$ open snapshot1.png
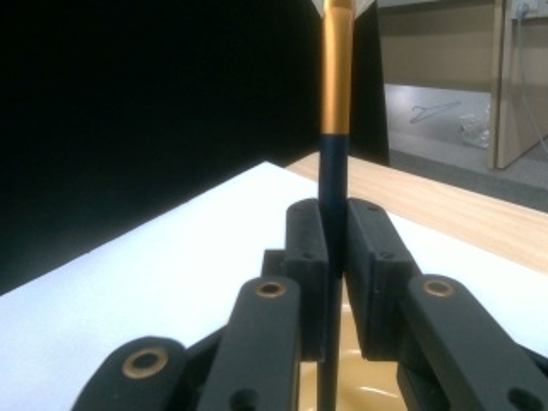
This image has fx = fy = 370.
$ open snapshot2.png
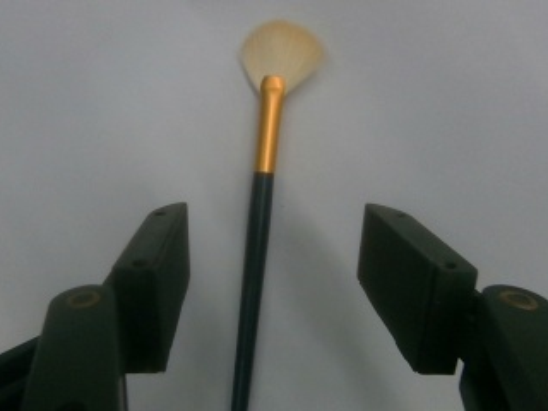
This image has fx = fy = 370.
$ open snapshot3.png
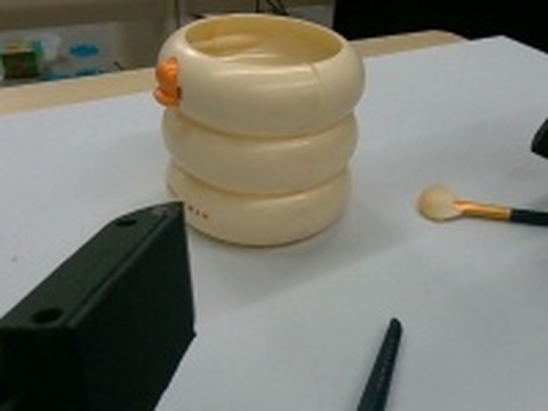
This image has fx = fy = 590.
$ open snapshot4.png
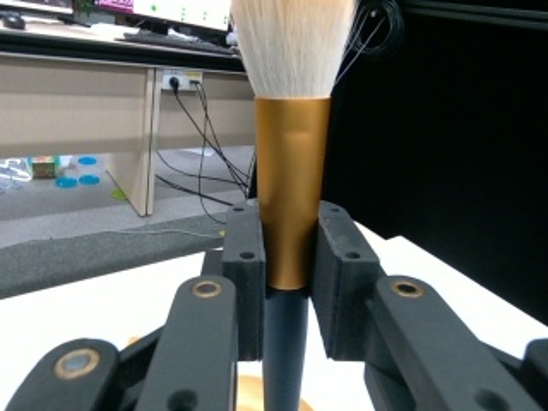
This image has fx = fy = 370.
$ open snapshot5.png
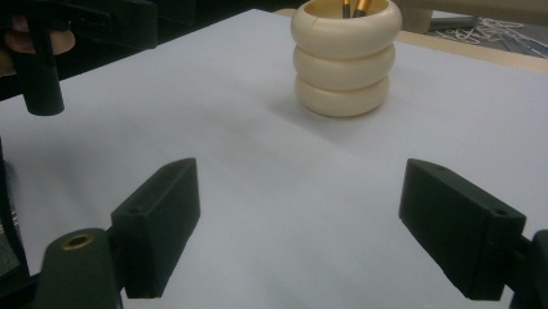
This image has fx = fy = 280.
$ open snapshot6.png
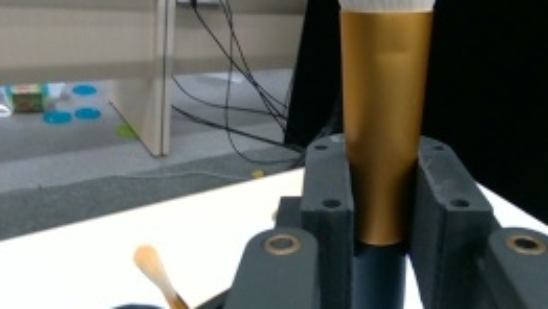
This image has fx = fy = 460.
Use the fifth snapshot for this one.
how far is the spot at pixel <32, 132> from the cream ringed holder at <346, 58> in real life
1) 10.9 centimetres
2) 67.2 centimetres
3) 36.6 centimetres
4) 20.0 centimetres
3
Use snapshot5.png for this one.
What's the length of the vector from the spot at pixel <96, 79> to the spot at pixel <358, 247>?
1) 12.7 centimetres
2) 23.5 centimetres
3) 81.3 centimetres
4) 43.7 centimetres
4
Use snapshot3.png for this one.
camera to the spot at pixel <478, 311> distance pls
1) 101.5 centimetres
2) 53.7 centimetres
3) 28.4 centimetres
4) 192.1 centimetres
3
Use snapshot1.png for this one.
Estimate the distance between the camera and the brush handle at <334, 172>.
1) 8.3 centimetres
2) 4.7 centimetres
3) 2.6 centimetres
1
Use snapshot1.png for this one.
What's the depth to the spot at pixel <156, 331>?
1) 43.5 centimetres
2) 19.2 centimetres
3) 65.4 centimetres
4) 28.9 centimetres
4
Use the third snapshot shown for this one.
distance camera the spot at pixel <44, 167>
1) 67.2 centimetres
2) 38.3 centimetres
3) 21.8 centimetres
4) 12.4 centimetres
2
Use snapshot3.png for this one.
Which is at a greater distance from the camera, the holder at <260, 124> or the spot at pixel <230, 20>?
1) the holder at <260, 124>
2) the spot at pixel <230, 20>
2
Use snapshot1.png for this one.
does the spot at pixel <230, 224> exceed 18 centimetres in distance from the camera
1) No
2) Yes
2
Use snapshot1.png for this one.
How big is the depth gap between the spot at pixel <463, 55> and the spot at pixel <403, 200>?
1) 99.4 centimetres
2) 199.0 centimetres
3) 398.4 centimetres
1
